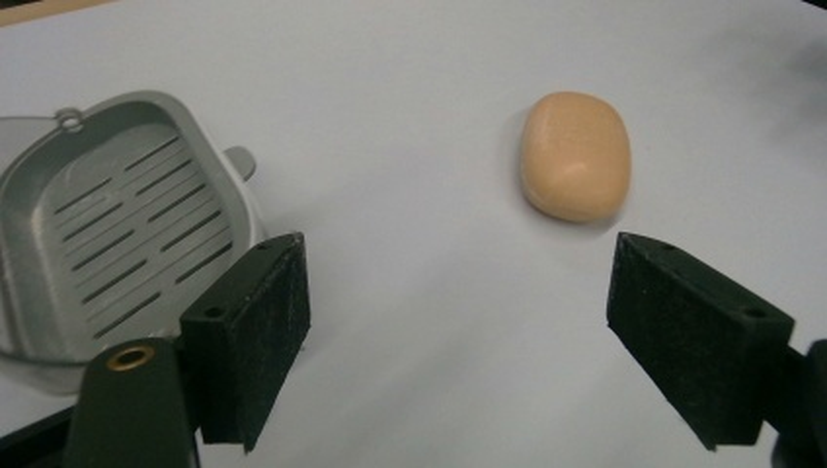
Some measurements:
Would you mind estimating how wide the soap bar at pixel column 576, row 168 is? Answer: Around 5.6 centimetres, I'd say.
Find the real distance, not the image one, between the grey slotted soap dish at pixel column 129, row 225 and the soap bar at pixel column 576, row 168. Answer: Just about 20.0 centimetres.
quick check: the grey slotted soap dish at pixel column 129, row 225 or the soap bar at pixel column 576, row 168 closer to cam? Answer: The closer one is the grey slotted soap dish.
